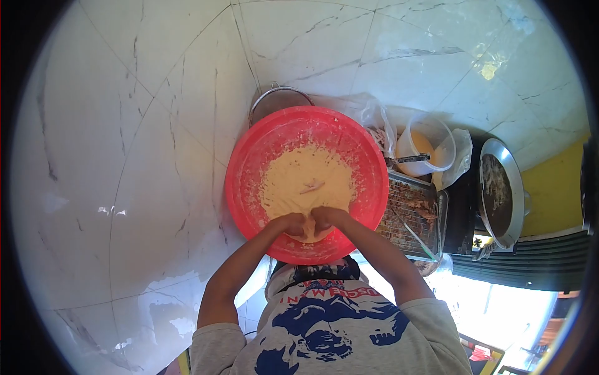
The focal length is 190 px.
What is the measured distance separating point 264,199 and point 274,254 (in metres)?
0.224

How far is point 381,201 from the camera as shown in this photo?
1.578ft

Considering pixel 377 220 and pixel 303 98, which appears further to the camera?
pixel 303 98

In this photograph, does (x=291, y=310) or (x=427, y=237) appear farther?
(x=427, y=237)

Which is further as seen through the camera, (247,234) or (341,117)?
(341,117)

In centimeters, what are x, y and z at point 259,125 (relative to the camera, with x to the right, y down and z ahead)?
(-12.7, -17.0, 52.7)

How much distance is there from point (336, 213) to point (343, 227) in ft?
0.134

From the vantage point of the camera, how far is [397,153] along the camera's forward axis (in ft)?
2.065

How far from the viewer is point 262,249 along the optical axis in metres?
0.410

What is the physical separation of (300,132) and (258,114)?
0.158 m

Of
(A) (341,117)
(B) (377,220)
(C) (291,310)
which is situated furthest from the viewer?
(A) (341,117)

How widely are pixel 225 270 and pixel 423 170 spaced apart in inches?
26.06

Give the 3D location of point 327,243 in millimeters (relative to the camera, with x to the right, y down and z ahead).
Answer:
(69, 172, 539)

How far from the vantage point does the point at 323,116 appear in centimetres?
55.3

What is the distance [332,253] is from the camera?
46.1 centimetres

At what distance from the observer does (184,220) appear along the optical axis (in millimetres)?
329

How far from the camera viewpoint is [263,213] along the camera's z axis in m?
0.608

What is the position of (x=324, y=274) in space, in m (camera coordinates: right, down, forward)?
(0.050, 0.217, 0.426)

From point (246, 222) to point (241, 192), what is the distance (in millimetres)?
99

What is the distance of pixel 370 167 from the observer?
550 millimetres

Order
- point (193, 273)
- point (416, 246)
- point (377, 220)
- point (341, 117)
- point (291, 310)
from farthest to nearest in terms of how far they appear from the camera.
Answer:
point (416, 246)
point (341, 117)
point (377, 220)
point (193, 273)
point (291, 310)

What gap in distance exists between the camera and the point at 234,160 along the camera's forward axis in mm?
505

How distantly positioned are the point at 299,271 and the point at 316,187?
0.296 meters
